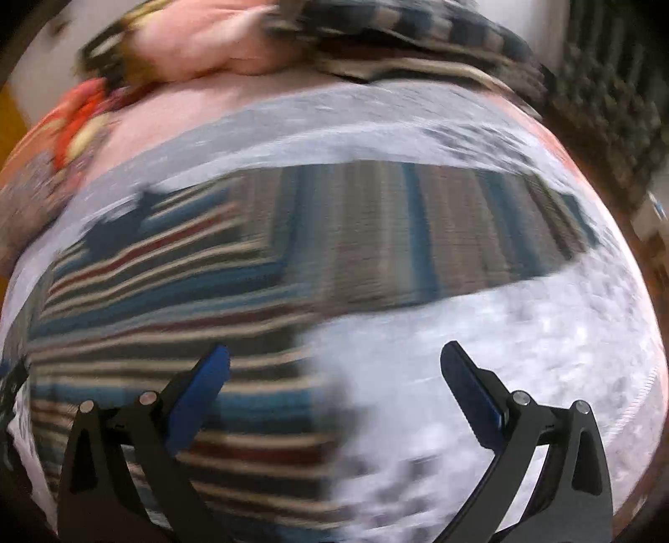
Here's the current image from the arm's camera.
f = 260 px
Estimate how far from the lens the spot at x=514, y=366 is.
Around 16 cm
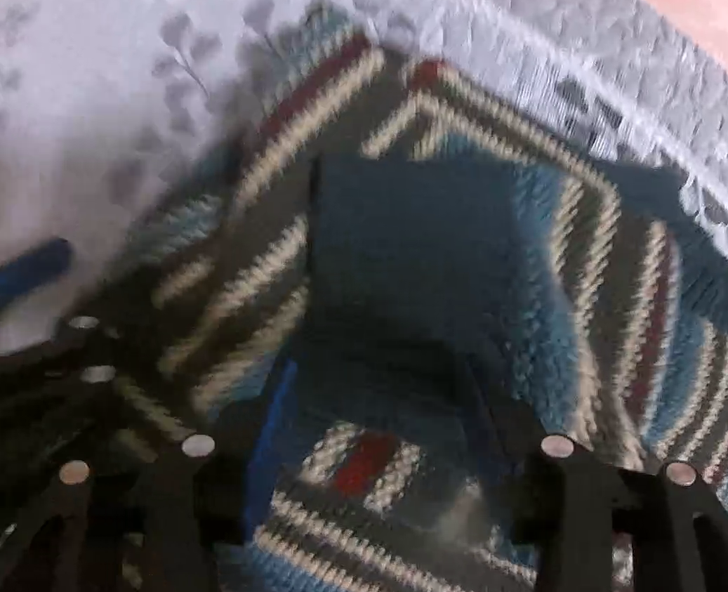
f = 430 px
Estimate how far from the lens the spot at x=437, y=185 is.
Around 15 cm
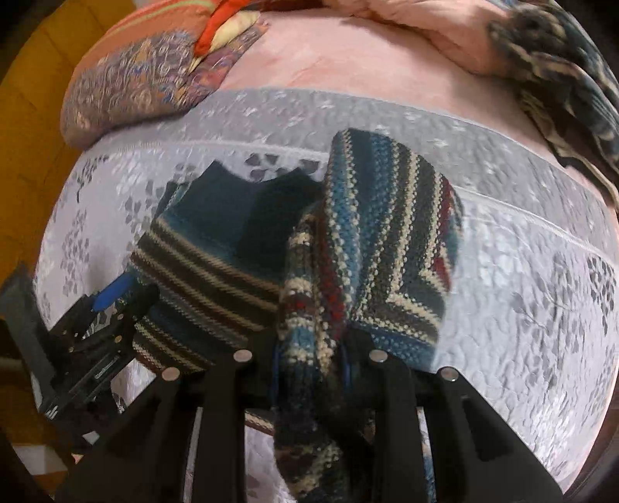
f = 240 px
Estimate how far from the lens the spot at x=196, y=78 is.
Around 33 cm
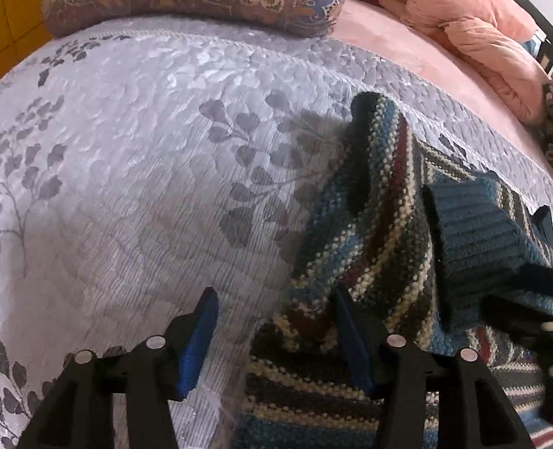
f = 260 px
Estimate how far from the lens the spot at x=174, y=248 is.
Around 14 cm
